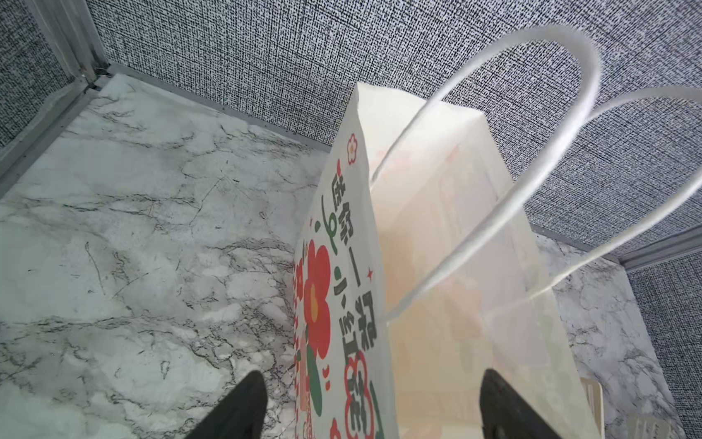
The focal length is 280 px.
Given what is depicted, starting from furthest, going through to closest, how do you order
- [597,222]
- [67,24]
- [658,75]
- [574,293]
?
[597,222] > [574,293] > [67,24] > [658,75]

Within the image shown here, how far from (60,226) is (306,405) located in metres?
0.32

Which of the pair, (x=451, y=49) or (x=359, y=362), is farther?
(x=451, y=49)

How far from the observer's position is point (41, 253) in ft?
1.03

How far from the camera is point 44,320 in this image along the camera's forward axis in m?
0.29

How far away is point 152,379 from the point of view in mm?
291

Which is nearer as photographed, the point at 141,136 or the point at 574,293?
the point at 141,136

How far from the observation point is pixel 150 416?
0.915ft

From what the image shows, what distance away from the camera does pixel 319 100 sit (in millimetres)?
472

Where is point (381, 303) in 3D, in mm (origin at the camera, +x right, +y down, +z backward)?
(14, 33, -117)

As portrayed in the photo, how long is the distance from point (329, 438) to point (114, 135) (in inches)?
17.14

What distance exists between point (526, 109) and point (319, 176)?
34.9 centimetres

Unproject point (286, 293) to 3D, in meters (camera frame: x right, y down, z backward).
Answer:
(-0.083, 0.091, -0.368)

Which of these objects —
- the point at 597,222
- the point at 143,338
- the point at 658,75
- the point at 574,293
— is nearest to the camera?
the point at 143,338

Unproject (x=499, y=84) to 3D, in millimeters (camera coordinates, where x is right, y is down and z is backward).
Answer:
(225, -190, -408)

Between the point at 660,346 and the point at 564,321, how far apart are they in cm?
33.4

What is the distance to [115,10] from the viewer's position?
0.41m

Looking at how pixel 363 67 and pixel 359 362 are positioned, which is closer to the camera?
pixel 359 362

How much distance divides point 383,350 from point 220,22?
45.9cm

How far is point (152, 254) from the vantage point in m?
0.34

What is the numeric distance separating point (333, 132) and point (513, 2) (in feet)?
1.02

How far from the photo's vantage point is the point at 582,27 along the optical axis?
13.00 inches

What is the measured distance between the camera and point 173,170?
396 millimetres
